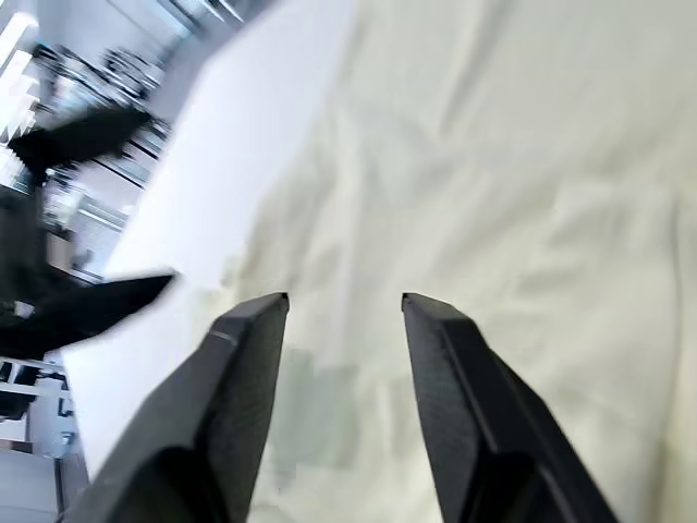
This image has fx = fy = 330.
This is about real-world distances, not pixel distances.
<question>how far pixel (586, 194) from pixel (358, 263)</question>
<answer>Approximately 11.6 cm</answer>
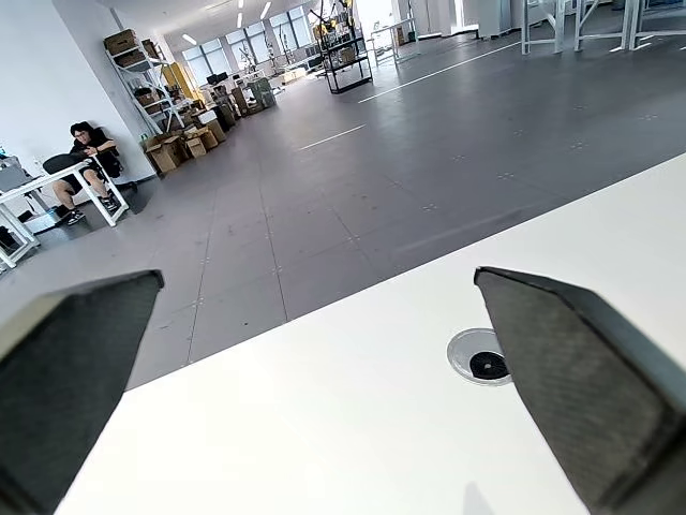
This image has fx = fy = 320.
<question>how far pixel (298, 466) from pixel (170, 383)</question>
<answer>Approximately 20.7 cm</answer>
